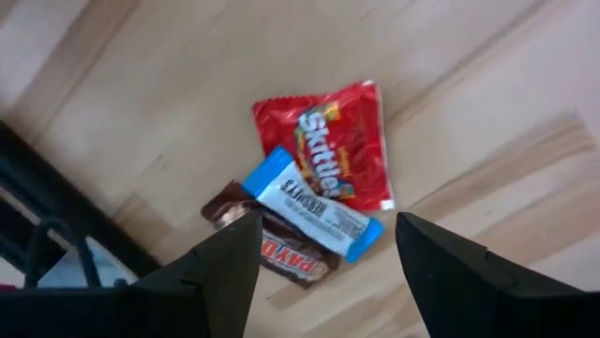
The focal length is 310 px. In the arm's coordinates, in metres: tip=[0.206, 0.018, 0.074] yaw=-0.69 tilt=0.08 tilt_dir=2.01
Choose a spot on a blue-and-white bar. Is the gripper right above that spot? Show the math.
Blue-and-white bar: at (312, 204)
Spot straight below the gripper: (329, 165)
Gap right in the picture ≈ -0.010 m
Gap up in the picture ≈ -0.021 m
Picture right, in the arm's axes = (cos(yaw), sin(yaw)) = (cos(-0.69), sin(-0.69)) = (0.771, -0.637)
Picture up, in the arm's axes = (-sin(yaw), cos(yaw)) = (0.637, 0.771)
Move = gap right × picture right + gap up × picture up = -0.010 × (0.771, -0.637) + (-0.021) × (0.637, 0.771) = (-0.021, -0.010) m
Target = tip + move = (0.206, 0.018) + (-0.021, -0.010) = (0.185, 0.008) m
Length of the move = √((-0.021)² + (-0.010)²) = 0.023 m
Lined up (within 0.02 m)? 0.023 ≥ 0.02, so no
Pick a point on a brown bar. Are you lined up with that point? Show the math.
Brown bar: at (272, 246)
Spot straight below the gripper: (329, 165)
Gap right in the picture ≈ -0.035 m
Gap up in the picture ≈ -0.050 m
Picture right, in the arm's axes = (cos(yaw), sin(yaw)) = (cos(-0.69), sin(-0.69)) = (0.771, -0.637)
Picture up, in the arm's axes = (-sin(yaw), cos(yaw)) = (0.637, 0.771)
Move = gap right × picture right + gap up × picture up = -0.035 × (0.771, -0.637) + (-0.050) × (0.637, 0.771) = (-0.059, -0.016) m
Target = tip + move = (0.206, 0.018) + (-0.059, -0.016) = (0.147, 0.002) m
Length of the move = √((-0.059)² + (-0.016)²) = 0.061 m
Lined up (within 0.02 m)? 0.061 ≥ 0.02, so no
